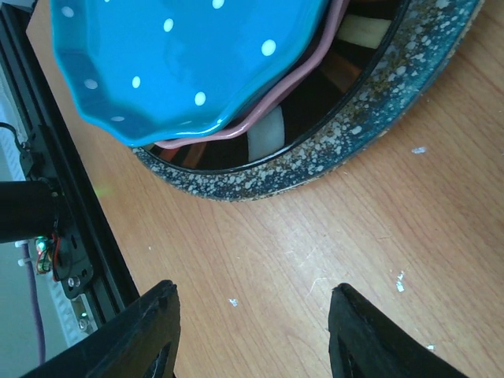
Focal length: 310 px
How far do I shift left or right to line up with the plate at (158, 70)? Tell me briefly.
My estimate is 0.056 metres to the left.
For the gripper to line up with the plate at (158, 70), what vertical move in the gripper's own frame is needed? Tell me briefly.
Just 0.051 metres up.
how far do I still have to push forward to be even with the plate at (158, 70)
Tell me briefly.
Around 0.114 metres forward.
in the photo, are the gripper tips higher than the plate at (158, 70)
No.
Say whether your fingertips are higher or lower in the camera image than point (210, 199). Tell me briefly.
The fingertips are lower in the camera image.
